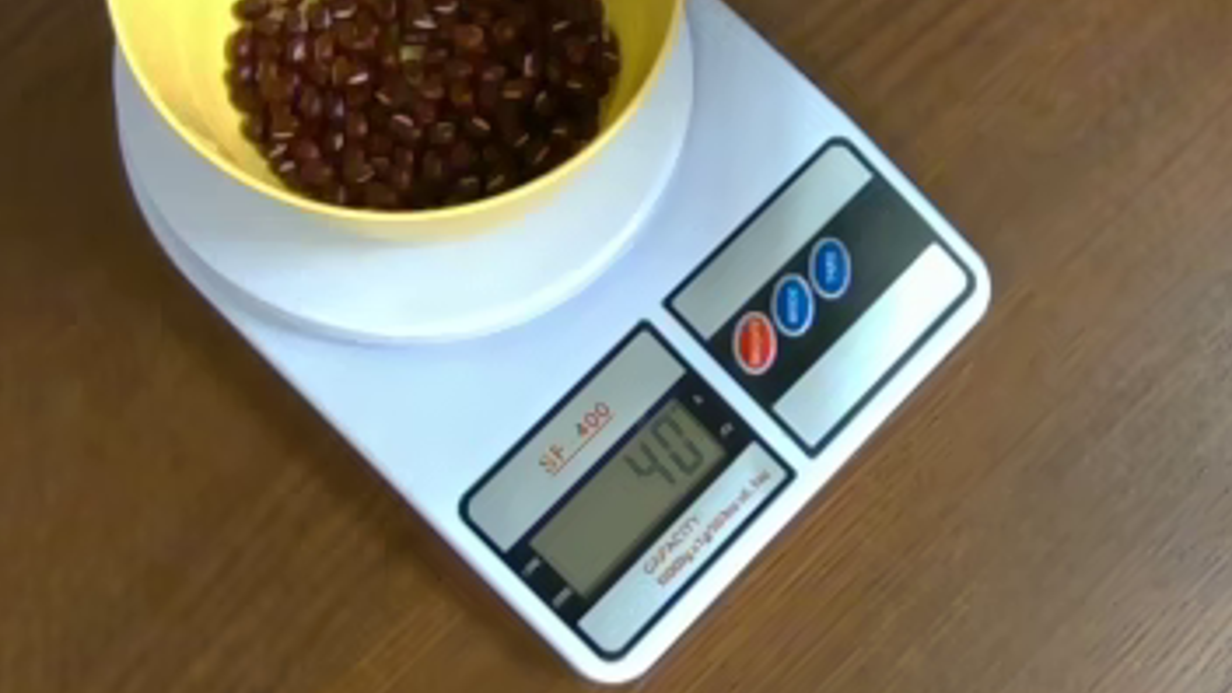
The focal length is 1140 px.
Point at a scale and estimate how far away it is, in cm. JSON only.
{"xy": [610, 376], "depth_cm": 28.7}
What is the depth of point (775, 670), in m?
0.30
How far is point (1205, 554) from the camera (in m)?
0.31
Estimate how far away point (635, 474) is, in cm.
28.6
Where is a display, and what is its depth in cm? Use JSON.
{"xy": [663, 463], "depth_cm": 28.7}
